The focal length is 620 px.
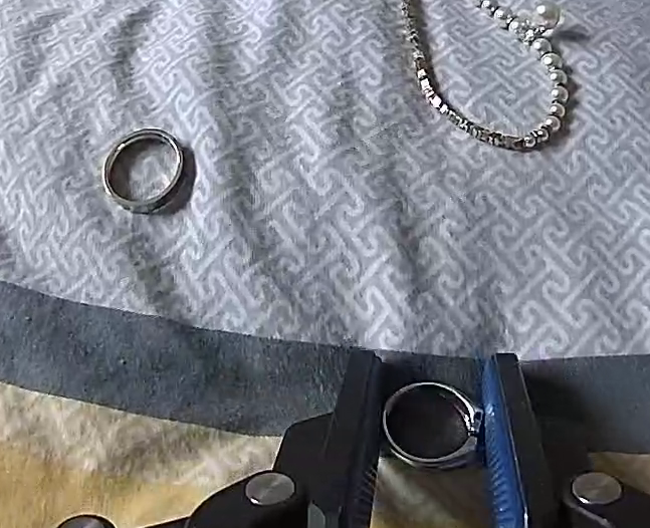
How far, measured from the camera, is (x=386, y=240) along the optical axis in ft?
0.428

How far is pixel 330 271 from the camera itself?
0.128m

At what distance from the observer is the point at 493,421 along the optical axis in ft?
0.309

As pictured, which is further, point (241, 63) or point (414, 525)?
point (241, 63)

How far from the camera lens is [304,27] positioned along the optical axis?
16.5 centimetres

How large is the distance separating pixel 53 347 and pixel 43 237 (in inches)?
1.12

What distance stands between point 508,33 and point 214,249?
0.332 ft

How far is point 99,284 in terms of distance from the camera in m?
0.131

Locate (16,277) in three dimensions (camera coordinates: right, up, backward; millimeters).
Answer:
(-72, -4, -132)

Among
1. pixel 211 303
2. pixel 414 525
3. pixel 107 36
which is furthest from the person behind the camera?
pixel 107 36

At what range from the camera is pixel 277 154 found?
143 mm

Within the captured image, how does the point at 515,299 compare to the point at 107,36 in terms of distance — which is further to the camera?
the point at 107,36

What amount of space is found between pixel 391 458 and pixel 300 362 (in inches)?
0.99

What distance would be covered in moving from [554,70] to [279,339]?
0.331 ft

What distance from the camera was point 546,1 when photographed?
0.553ft

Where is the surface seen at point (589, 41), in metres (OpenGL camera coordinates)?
(0.075, 0.064, -0.158)

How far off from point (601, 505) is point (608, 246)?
72 mm

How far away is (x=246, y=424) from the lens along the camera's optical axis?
115mm

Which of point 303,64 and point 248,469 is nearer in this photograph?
point 248,469

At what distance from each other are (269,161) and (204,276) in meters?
0.032

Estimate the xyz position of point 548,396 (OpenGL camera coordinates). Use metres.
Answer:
(0.042, -0.026, -0.112)

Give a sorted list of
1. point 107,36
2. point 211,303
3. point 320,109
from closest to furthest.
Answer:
point 211,303, point 320,109, point 107,36

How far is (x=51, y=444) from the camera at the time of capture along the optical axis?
113mm
